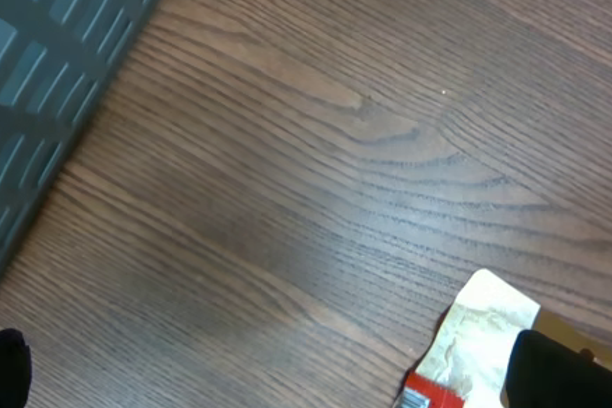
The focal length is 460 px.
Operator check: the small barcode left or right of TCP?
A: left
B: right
B
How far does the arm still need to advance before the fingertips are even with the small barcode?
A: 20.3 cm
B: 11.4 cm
B
